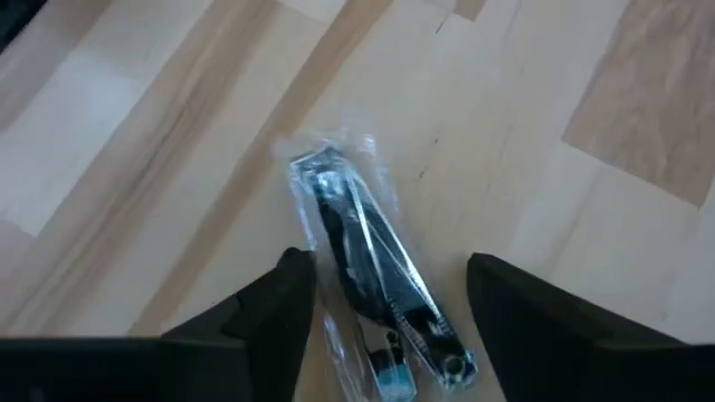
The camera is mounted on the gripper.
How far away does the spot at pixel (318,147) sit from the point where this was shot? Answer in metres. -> Estimated at 0.101 m.
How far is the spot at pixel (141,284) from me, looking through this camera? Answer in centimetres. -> 9.7 cm or so.
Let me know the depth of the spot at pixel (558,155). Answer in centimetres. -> Approximately 9.9 cm.
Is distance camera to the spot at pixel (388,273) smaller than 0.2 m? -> Yes
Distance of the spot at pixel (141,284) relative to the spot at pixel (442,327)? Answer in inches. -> About 3.1 in apart.
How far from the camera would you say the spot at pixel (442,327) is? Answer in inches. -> Approximately 3.5 in.
